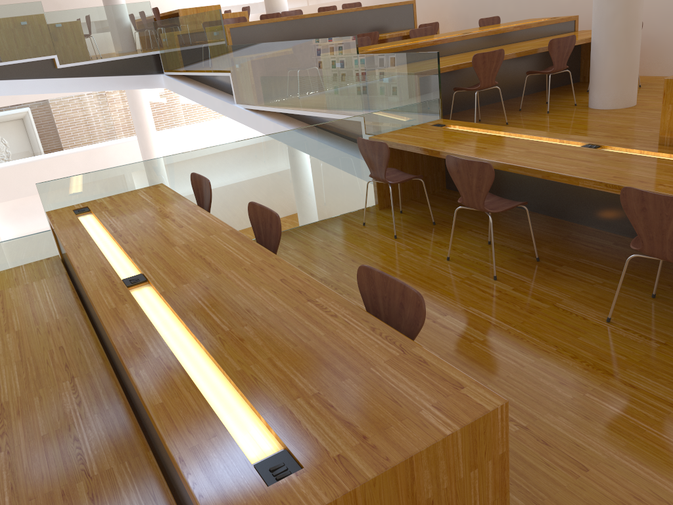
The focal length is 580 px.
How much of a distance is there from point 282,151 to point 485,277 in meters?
1.85

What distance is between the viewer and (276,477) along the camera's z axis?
4.30 ft

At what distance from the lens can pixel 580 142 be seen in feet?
12.1

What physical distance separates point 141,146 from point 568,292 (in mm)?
11232

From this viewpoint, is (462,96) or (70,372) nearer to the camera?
(70,372)

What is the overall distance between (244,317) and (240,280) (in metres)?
0.33

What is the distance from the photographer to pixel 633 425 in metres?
2.17

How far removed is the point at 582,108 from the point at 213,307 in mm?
4901

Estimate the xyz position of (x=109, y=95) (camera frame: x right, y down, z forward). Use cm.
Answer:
(-540, -375, 1387)

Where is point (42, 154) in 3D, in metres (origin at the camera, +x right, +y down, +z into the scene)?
(-6.80, -2.27, 13.47)

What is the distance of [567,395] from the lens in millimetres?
2376

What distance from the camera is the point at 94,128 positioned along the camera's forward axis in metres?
13.9

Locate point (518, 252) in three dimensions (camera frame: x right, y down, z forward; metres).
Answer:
(1.16, 0.00, 3.72)

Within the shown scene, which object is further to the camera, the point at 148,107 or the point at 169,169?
the point at 148,107

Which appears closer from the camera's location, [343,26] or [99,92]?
[343,26]

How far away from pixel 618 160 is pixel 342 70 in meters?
3.35

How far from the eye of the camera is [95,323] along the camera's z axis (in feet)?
9.22

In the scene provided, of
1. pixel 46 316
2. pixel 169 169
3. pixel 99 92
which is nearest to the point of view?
pixel 46 316

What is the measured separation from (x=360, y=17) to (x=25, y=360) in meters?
7.49

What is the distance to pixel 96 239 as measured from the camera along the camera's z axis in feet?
10.3

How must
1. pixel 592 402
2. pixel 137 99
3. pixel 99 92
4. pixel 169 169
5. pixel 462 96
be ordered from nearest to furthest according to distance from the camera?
pixel 592 402 < pixel 169 169 < pixel 462 96 < pixel 137 99 < pixel 99 92

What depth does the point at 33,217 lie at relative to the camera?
13903mm

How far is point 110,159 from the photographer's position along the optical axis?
14.0m
